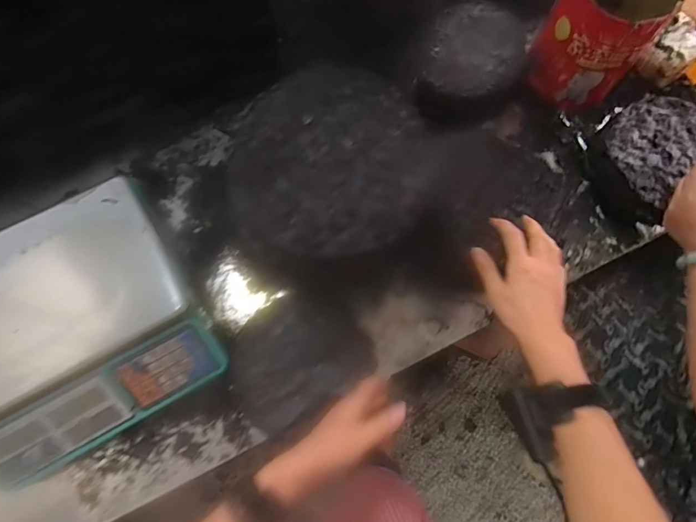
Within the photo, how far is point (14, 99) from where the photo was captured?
0.573 metres

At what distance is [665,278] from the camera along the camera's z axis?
0.734 m

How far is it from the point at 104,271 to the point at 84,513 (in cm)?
32.9

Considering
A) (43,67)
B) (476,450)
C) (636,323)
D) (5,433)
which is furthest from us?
(476,450)

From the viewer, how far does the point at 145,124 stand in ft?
2.215

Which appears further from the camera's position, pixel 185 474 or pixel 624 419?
pixel 624 419

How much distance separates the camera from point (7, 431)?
49.4 centimetres

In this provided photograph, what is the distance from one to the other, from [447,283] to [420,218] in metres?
0.110

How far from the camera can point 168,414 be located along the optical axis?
570 millimetres

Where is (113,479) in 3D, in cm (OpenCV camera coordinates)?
(-32.6, 30.4, 54.9)

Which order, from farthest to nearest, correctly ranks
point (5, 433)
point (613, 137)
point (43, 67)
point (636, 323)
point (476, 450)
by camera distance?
1. point (476, 450)
2. point (636, 323)
3. point (613, 137)
4. point (43, 67)
5. point (5, 433)

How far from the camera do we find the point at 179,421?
0.571m

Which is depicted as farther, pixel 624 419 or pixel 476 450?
pixel 476 450

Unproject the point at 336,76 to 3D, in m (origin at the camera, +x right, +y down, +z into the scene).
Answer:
(-0.013, -0.192, 0.416)

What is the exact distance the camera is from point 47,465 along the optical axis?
1.720ft

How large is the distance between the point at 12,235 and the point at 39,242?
1.58 inches

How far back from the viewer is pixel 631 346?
0.674 metres

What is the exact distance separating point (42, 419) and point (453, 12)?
873 mm

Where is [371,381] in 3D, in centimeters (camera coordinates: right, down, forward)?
(2.6, 13.6, 45.0)

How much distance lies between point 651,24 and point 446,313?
492mm

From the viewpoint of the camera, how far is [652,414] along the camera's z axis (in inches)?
24.48

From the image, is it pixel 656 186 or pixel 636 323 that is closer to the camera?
pixel 656 186

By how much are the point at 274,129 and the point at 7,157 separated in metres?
0.508
